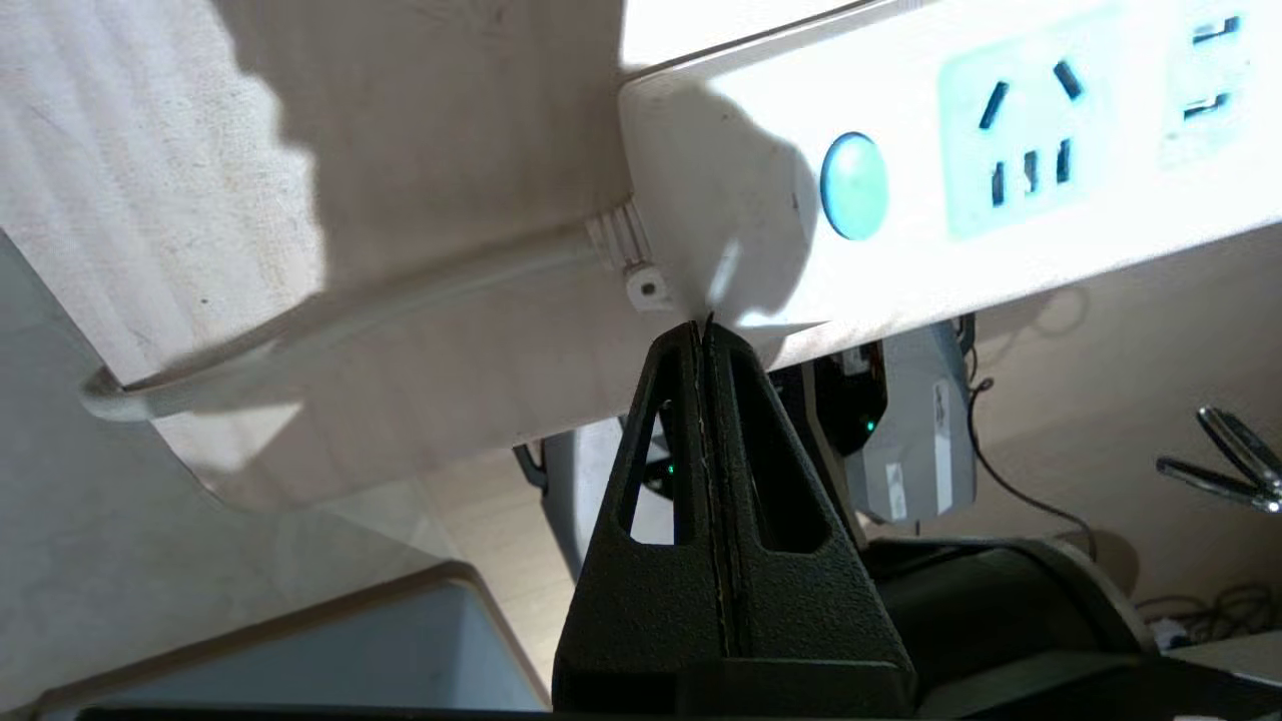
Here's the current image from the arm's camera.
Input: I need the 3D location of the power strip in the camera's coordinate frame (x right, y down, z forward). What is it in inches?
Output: 2.0, -1.6, 4.8
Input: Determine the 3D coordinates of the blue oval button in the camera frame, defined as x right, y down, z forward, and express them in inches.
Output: 1.6, -1.4, 4.8
